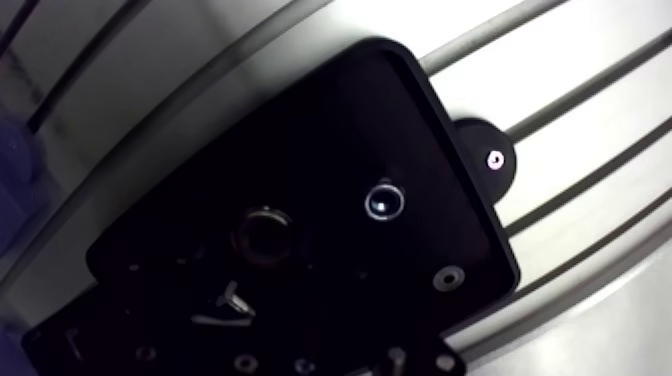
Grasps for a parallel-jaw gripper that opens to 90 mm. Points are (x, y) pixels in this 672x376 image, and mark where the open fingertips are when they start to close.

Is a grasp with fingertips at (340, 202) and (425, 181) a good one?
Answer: Yes

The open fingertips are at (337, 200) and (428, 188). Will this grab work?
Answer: Yes

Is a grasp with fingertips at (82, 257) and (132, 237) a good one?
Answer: No

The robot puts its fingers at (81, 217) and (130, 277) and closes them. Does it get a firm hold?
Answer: Yes

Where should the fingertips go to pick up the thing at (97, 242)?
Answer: [[80, 219], [134, 270]]

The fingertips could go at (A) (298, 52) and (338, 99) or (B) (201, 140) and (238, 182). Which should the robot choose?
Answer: A

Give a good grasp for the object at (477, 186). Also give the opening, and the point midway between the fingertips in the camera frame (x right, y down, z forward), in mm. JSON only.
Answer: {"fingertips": [[439, 191], [494, 159]], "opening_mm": 30, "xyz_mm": [62, -11, 167]}

